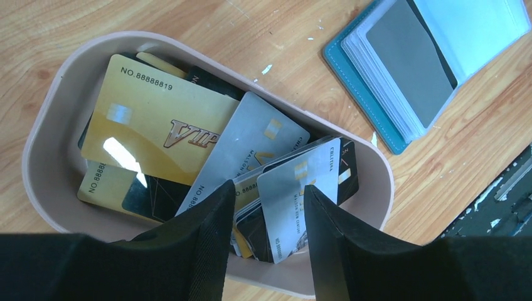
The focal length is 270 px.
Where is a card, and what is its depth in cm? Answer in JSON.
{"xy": [159, 147], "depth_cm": 14.3}
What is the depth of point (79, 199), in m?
0.14
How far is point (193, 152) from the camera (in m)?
0.15
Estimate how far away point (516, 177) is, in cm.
27.0
